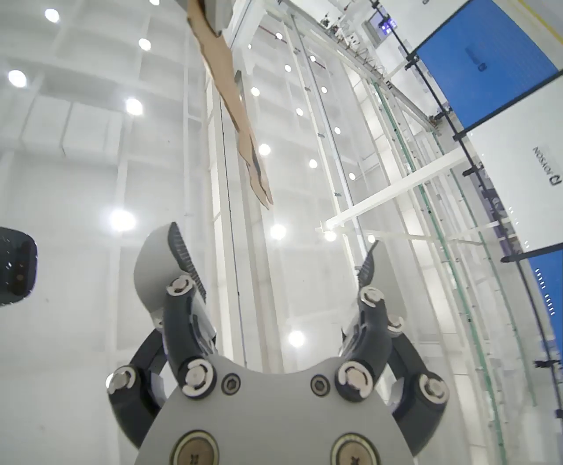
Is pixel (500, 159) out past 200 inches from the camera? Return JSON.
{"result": false}
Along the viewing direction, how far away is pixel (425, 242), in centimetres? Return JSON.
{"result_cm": 550.2}
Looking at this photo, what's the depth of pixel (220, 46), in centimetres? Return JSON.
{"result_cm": 20.4}
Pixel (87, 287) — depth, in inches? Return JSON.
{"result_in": 122.1}
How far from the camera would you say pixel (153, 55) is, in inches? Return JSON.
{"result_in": 189.4}
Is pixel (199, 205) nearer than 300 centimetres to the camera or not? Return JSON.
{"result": false}
